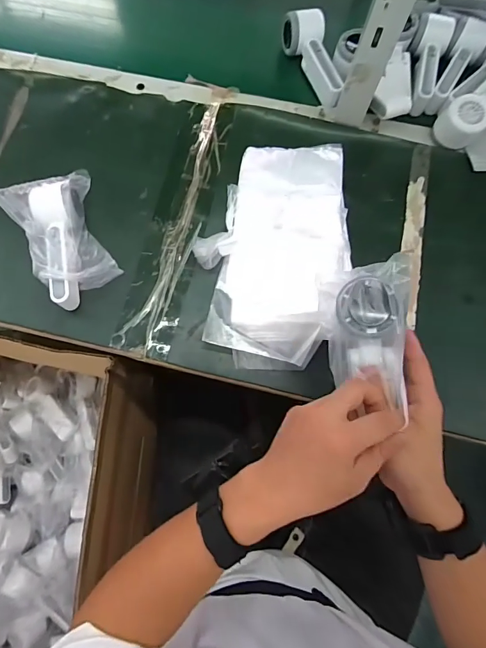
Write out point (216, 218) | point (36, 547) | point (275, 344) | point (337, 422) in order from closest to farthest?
point (337, 422), point (275, 344), point (216, 218), point (36, 547)

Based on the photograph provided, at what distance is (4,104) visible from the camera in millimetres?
561

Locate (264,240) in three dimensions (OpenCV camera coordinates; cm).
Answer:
(2.5, -10.7, 47.4)

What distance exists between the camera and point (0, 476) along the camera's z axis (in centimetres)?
78.1

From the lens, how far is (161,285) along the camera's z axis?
0.491m

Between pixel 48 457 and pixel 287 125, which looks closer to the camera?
pixel 287 125

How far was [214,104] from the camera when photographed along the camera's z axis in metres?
0.568

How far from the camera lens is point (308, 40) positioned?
57.5cm

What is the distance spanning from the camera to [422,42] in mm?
582

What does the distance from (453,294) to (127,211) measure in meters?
0.467

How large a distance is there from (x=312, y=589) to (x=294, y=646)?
132 millimetres

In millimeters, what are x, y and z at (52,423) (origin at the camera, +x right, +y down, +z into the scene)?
(-380, 194, 744)

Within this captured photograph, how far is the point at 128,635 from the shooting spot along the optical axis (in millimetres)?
316

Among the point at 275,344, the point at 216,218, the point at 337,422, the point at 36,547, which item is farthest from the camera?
the point at 36,547

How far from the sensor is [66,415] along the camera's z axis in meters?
0.756

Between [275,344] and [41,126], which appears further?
[41,126]

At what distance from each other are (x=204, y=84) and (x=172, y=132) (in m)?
0.110

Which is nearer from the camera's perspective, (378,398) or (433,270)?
(378,398)

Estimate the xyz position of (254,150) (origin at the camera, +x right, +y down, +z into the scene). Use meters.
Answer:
(0.014, -0.244, 0.520)

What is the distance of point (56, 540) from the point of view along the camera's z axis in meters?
0.725

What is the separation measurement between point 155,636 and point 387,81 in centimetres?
74.4

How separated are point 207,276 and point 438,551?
1.210ft

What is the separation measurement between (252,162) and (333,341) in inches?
10.95
